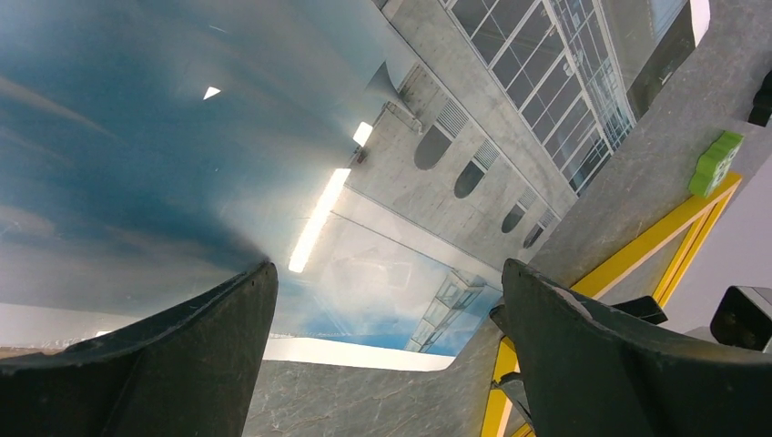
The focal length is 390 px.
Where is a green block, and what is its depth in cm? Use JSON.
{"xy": [716, 162], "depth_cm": 41.0}
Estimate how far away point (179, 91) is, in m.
0.103
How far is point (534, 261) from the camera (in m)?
0.305
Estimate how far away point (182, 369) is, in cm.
8.2
